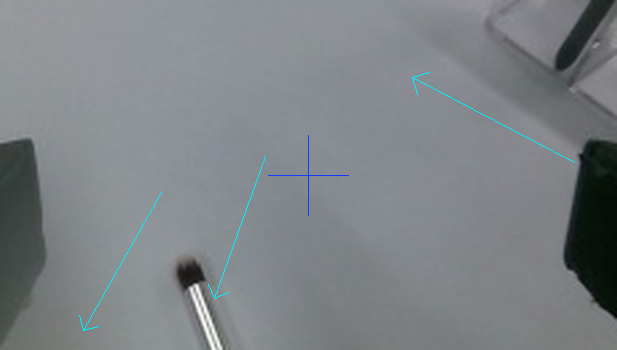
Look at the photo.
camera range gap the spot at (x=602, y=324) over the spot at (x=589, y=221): 0.093 m
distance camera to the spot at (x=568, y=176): 0.208 m
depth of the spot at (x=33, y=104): 0.216 m
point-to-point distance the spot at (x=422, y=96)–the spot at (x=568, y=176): 0.057 m
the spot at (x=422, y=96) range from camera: 0.223 m
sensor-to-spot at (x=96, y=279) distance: 0.184 m
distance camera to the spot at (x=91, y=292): 0.181 m
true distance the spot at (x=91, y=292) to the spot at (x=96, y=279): 0.004 m
